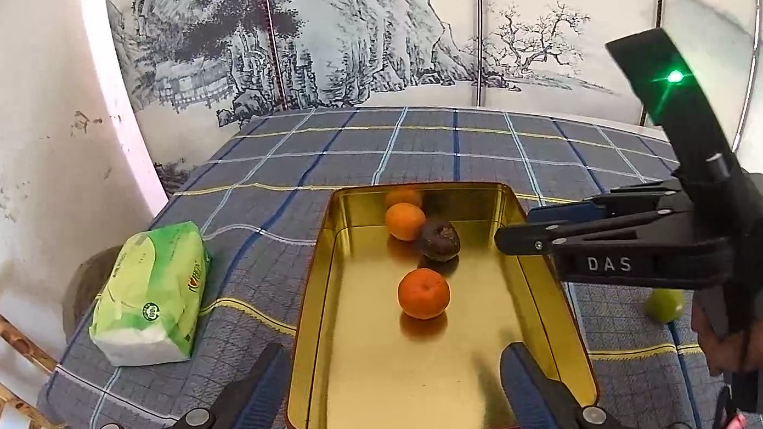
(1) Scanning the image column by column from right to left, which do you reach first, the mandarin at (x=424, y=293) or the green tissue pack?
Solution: The mandarin
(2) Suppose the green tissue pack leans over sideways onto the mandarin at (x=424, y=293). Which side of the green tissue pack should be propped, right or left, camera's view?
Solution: Right
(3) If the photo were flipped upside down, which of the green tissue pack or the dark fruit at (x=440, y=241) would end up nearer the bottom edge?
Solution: The dark fruit
